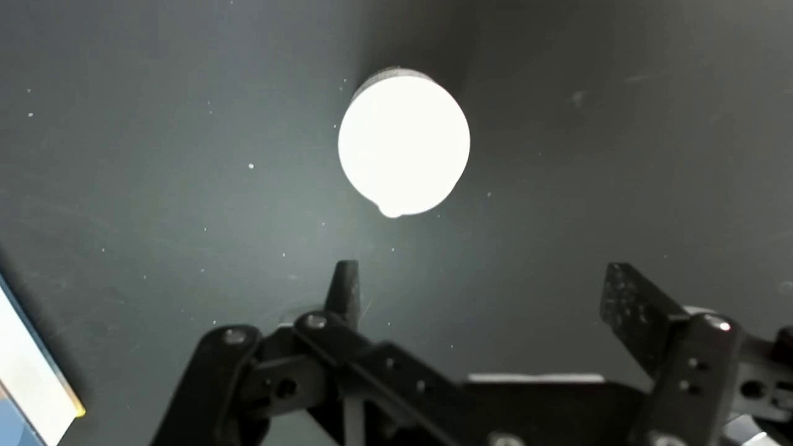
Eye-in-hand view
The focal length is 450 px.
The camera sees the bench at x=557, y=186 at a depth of 28.1cm.
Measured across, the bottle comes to 5.6cm.
